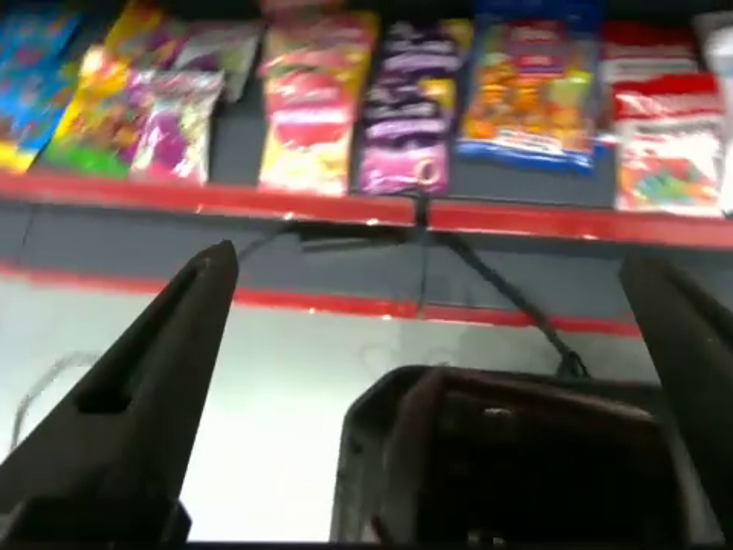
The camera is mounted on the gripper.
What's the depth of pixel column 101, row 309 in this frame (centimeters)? 117.4 centimeters.
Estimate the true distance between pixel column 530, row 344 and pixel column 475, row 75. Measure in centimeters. 61.5 centimeters.
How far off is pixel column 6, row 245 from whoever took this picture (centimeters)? 110.4 centimeters.
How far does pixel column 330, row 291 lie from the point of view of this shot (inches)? 38.6 inches.
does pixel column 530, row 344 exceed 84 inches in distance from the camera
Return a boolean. False
